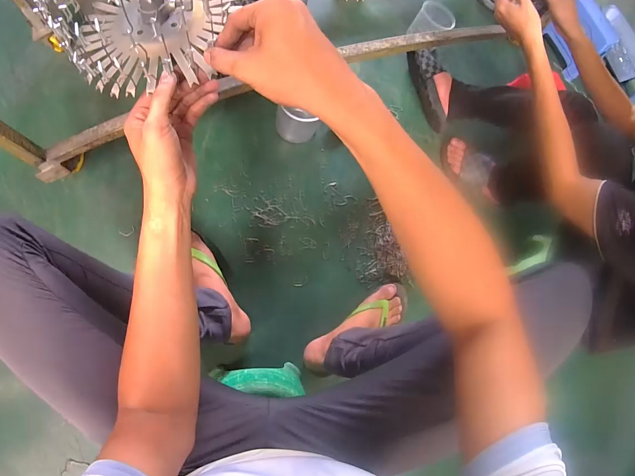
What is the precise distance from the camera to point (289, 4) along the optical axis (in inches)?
8.58

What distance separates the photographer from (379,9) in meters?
0.88

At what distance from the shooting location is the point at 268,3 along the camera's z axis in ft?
0.70

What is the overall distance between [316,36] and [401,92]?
0.74 meters

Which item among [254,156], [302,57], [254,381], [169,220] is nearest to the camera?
[302,57]

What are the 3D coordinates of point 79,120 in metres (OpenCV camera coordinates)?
(-0.601, -0.299, 0.689)

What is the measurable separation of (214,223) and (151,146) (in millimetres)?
435

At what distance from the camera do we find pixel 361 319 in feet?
2.29

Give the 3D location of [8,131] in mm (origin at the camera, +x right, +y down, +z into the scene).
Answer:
(-492, -167, 368)

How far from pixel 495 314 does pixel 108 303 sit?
0.42 meters

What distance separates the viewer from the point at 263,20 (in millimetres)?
220

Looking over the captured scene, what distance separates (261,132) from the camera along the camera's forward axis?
0.76 meters

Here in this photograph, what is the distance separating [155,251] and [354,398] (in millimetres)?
290

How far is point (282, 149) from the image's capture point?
0.77 m

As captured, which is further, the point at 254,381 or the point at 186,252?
the point at 254,381

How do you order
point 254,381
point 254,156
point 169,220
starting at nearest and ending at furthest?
point 169,220 < point 254,381 < point 254,156

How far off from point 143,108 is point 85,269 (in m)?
0.21

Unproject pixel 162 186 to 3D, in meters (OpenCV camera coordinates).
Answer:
(-0.145, -0.048, 0.300)

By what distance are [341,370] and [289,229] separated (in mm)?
319

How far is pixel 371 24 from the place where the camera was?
85.4 centimetres

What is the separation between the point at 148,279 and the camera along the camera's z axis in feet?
1.00

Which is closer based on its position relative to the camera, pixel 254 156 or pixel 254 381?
pixel 254 381
